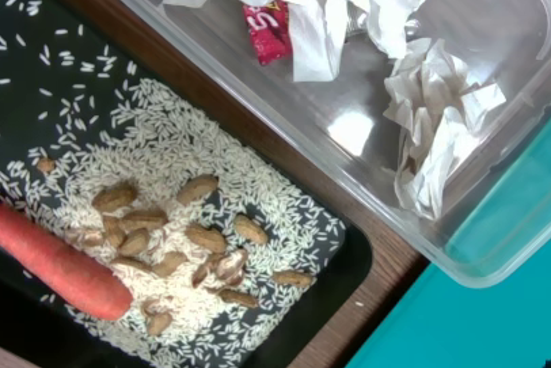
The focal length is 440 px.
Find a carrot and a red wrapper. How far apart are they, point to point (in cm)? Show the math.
Carrot: at (73, 273), depth ≈ 26.8 cm
Red wrapper: at (266, 18), depth ≈ 22.5 cm
Offset in the image plane ≈ 18.4 cm
Depth offset = 26.8 − 22.5 = 4.3 cm
Straight-line distance = √(offset in the image plane² + depth offset²) = √(18.4² + 4.3²) = 18.9 cm
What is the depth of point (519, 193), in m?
0.29
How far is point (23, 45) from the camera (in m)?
0.25
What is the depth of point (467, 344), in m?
0.35
